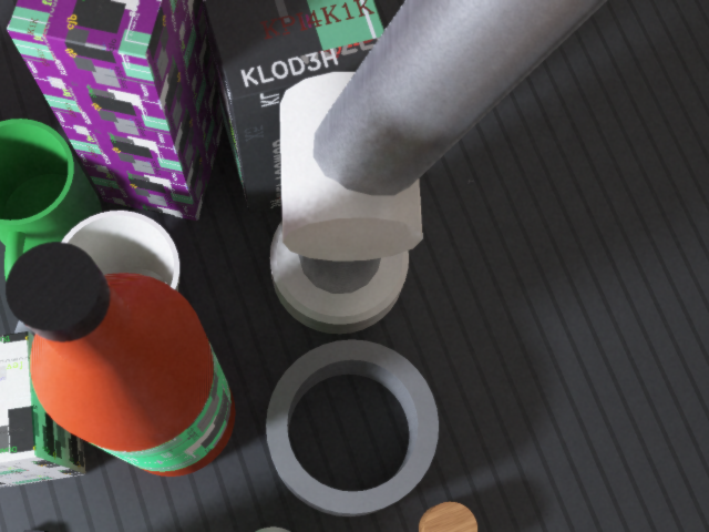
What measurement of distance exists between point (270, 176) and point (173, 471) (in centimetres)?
18.5

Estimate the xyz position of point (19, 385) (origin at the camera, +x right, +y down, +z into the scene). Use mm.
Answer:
(-170, 60, 485)

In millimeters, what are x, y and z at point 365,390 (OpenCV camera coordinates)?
(7, 79, 607)

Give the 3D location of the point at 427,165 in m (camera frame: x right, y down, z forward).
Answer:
(0.031, -0.042, 0.403)

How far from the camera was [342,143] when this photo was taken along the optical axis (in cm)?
40.4

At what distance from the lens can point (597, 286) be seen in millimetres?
635

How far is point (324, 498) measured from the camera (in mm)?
540

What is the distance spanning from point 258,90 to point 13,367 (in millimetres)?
188

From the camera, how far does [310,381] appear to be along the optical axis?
1.914 ft

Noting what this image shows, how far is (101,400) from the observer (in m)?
0.382

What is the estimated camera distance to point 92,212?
1.982 ft

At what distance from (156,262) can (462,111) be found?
0.305 meters

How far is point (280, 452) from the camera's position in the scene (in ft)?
1.791

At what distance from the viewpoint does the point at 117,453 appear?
457 mm

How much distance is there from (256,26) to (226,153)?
0.171 metres

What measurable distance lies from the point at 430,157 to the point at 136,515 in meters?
0.316

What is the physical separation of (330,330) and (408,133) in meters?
0.256

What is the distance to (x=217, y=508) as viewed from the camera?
582mm

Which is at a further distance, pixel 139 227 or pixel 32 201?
pixel 32 201
